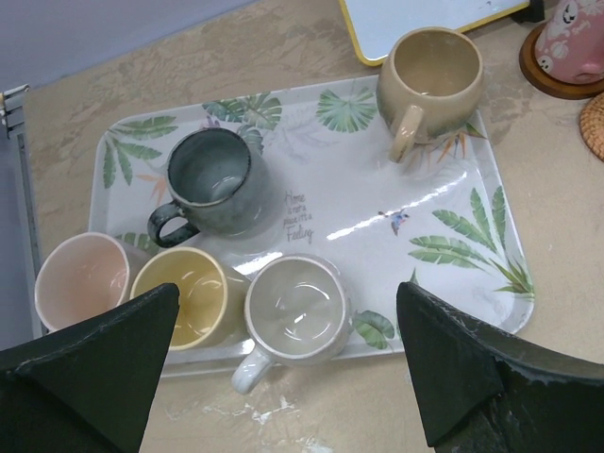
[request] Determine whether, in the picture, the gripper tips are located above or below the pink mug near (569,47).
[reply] below
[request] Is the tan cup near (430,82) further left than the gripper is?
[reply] nope
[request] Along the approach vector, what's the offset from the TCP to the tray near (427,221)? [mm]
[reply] about 180mm
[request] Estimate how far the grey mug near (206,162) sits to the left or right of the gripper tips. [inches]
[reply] left: 3.7in
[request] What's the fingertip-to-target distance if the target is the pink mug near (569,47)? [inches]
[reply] about 16.3in
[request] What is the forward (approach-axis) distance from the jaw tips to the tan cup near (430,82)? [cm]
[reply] about 30.7cm
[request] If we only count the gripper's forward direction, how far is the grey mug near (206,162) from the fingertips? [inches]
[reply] about 8.8in
